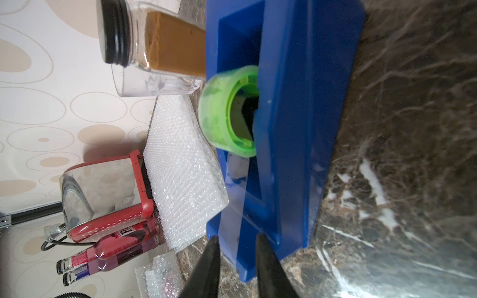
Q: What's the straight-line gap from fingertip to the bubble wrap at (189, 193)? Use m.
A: approx 0.210 m
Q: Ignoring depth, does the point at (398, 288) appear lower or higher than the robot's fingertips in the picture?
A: lower
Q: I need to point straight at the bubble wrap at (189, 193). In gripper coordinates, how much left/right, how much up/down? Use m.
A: left by 0.084 m / down by 0.105 m
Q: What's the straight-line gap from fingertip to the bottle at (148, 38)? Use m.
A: approx 0.144 m
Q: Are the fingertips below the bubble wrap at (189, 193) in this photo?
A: yes
